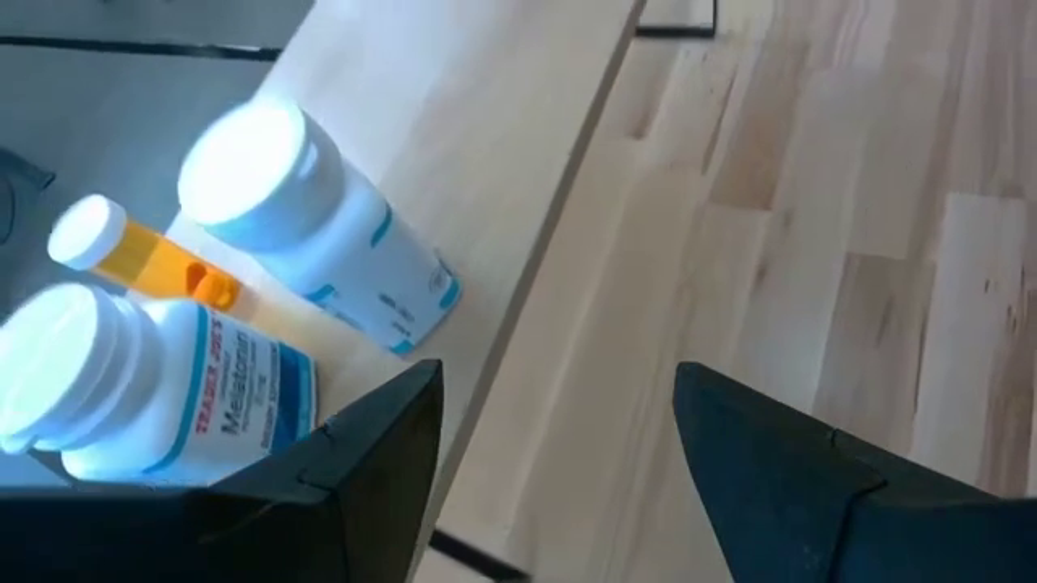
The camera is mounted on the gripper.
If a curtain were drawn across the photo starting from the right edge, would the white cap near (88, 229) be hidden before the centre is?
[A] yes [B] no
B
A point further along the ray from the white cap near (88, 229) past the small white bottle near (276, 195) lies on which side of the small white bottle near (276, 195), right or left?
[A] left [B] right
B
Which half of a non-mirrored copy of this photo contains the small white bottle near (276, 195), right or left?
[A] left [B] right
A
